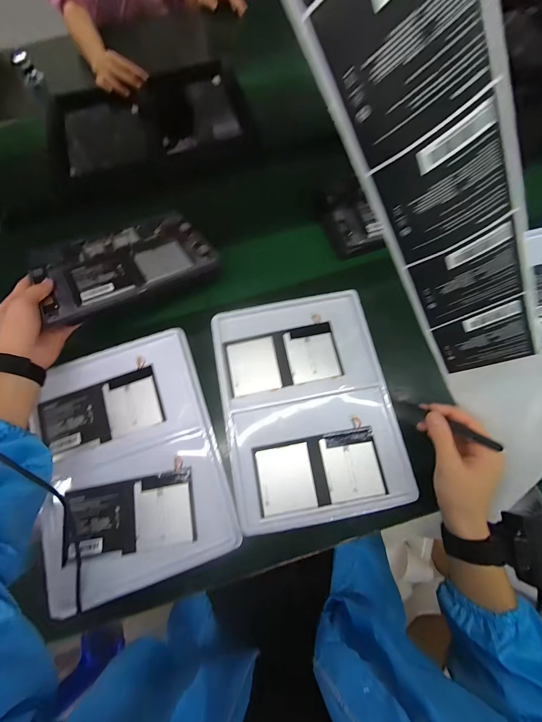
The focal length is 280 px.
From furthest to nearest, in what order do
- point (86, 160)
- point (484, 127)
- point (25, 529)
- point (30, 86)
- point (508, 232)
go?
point (30, 86)
point (86, 160)
point (25, 529)
point (508, 232)
point (484, 127)

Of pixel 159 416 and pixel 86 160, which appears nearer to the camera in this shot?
pixel 159 416

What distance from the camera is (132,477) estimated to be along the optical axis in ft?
1.278

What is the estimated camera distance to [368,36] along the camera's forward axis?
143 mm

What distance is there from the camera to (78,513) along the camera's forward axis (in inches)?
14.79

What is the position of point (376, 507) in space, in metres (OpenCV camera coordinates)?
(0.143, 0.199, 0.383)

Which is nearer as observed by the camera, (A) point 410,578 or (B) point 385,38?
(B) point 385,38

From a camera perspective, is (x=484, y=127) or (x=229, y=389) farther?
(x=229, y=389)

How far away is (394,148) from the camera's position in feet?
0.578

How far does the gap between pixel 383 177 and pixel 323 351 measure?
0.276 metres

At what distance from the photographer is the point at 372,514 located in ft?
1.258

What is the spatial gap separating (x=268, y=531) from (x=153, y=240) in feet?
1.545

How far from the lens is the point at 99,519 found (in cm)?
37.6

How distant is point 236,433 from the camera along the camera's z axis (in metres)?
0.408

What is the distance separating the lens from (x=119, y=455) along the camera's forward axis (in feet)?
1.309

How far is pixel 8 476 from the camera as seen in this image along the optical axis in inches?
11.45

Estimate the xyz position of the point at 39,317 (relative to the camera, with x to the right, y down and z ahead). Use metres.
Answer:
(-0.303, -0.056, 0.371)

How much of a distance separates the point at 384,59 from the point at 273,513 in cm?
43.3

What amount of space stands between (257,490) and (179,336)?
10.11 inches

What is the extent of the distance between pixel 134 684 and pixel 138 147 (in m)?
0.844

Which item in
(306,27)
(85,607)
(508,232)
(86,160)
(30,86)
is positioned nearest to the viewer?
(306,27)

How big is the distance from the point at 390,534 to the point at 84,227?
118.6 cm

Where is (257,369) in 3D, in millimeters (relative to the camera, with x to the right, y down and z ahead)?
(-21, 14, 439)
